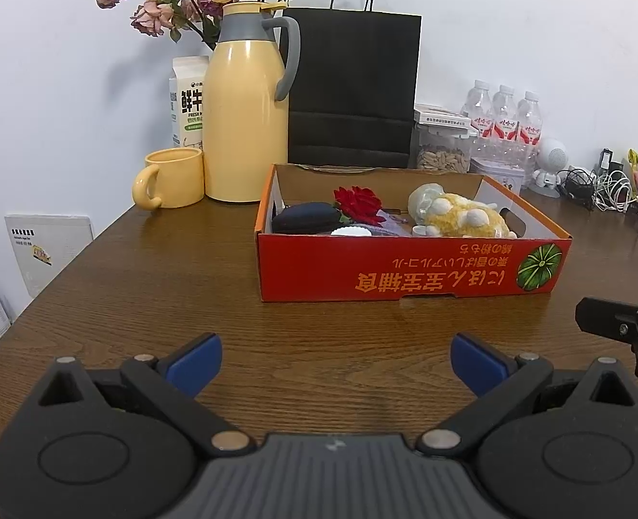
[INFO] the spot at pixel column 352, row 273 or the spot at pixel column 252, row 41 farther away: spot at pixel column 252, row 41
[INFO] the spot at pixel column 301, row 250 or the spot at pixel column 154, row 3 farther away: spot at pixel column 154, row 3
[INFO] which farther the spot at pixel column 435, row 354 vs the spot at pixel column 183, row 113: spot at pixel column 183, row 113
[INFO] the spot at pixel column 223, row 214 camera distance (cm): 51.7
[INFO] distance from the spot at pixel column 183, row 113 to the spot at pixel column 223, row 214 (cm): 21.2
